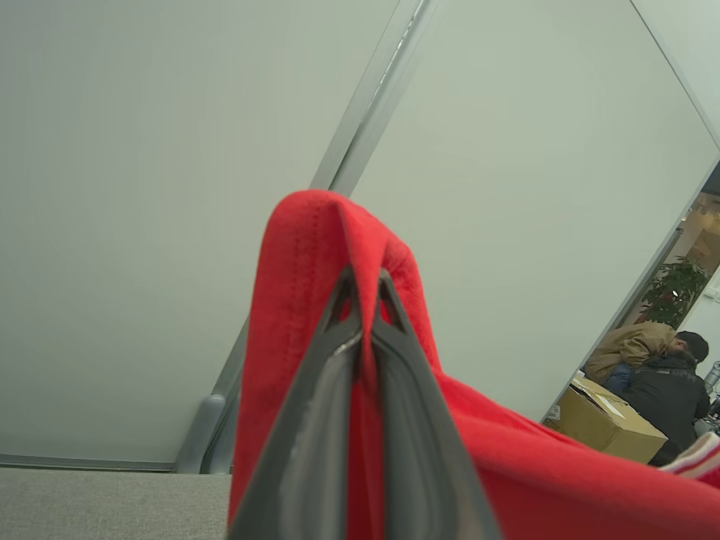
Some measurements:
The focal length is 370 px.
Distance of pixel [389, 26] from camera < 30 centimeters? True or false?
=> false
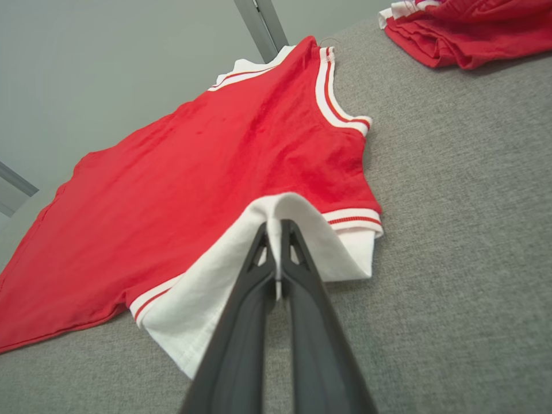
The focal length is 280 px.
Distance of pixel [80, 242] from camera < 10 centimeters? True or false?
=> false
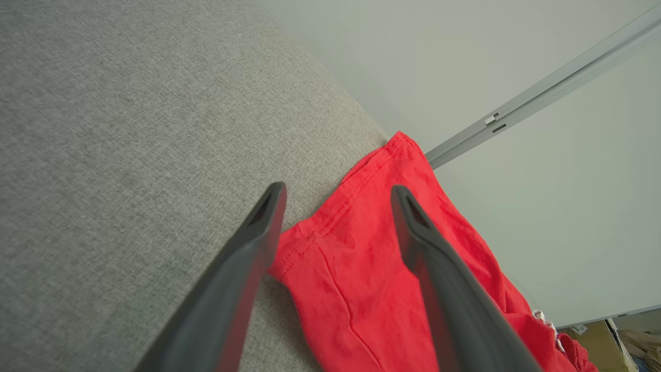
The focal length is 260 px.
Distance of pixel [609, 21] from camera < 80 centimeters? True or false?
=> true
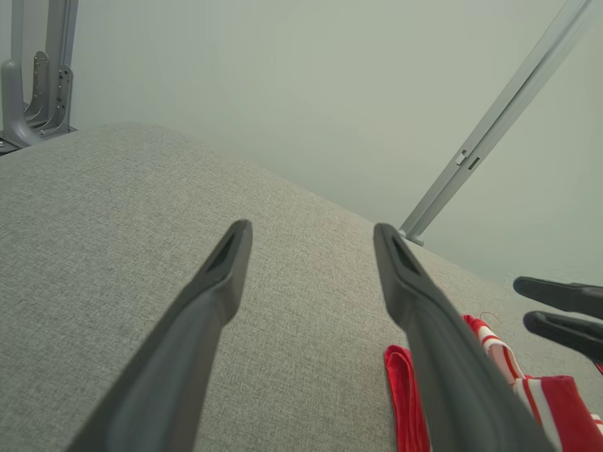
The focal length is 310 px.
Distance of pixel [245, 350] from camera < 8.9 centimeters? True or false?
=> false
